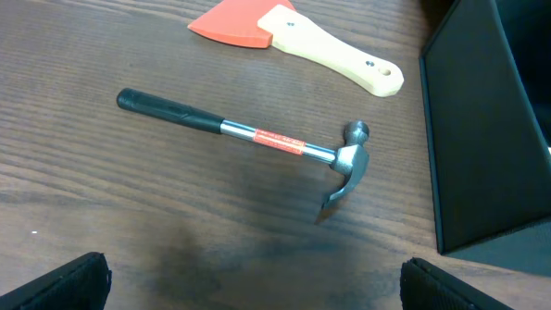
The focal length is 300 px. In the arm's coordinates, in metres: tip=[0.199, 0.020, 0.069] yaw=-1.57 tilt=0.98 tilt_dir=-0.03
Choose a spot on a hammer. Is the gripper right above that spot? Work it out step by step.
Hammer: at (348, 160)
Where the gripper would land: (249, 301)
Error right in the picture ≈ 0.063 m
Error up in the picture ≈ 0.083 m
Picture right, in the arm's axes = (cos(yaw), sin(yaw)) = (cos(-1.57), sin(-1.57)) = (0.001, -1.000)
Picture up, in the arm's axes = (-sin(yaw), cos(yaw)) = (1.000, 0.001)
Move = error right · picture right + error up · picture up = 0.063 · (0.001, -1.000) + 0.083 · (1.000, 0.001) = (0.083, -0.063) m
New position = tip + move = (0.199, 0.020) + (0.083, -0.063) = (0.282, -0.043) m
Length of the move = √(0.083² + (-0.063)²) = 0.104 m
Lined up (within 0.02 m)? 0.104 ≥ 0.02, so no
